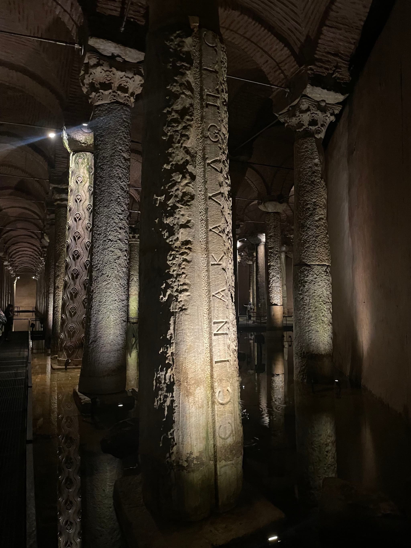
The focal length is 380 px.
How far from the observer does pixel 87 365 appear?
197 inches

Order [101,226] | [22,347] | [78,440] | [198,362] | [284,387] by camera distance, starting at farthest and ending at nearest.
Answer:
1. [22,347]
2. [284,387]
3. [101,226]
4. [78,440]
5. [198,362]

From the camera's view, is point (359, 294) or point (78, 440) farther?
point (359, 294)

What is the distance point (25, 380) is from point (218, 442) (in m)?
4.79

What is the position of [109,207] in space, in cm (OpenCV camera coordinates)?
(-129, -89, 513)

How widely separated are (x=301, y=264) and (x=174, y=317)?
14.1 ft

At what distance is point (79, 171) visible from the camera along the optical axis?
7.36m

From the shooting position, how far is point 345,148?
7.20 m

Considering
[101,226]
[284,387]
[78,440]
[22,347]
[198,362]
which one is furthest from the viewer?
[22,347]

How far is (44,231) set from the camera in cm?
1520

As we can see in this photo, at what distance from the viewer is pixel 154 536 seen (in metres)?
1.93

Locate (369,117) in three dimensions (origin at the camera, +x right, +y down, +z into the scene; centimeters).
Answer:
(253, -241, 586)

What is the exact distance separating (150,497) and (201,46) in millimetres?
2760

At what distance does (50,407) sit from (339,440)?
3486 millimetres

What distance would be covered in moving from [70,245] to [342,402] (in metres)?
5.35

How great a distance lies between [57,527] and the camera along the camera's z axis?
2.28m

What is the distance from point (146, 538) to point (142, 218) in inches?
70.5

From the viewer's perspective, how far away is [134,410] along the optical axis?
4680 mm

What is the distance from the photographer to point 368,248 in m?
5.92

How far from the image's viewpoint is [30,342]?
10961 mm

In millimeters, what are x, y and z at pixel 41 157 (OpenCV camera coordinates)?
(-4701, -3343, 10914)

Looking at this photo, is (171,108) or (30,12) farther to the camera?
(30,12)

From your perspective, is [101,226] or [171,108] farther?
[101,226]
